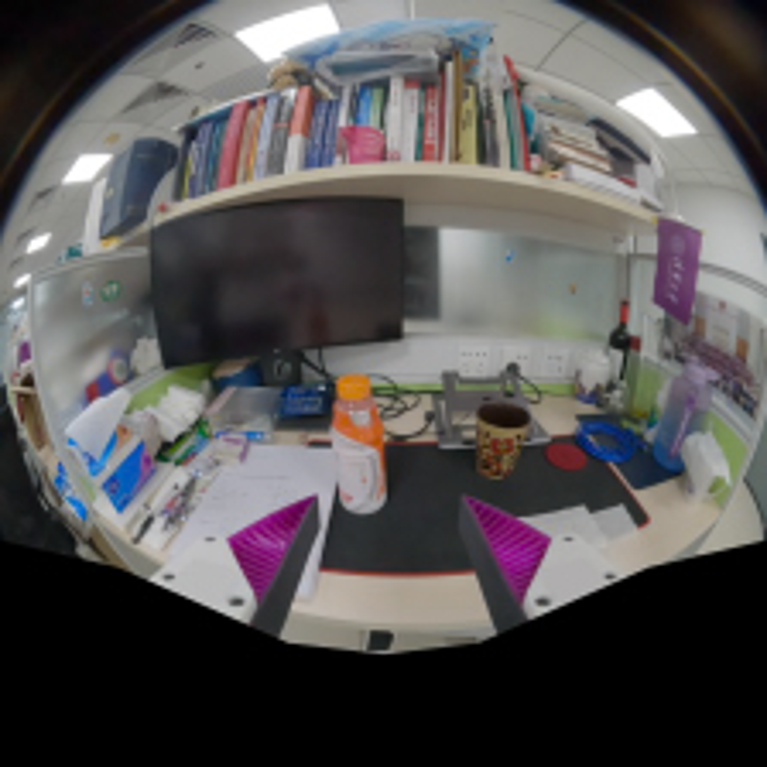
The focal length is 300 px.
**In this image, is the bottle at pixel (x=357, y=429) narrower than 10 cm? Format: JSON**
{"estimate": true}

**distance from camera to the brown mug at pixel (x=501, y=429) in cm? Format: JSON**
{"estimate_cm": 39.7}

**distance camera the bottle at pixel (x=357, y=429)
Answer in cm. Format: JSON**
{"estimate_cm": 33.9}

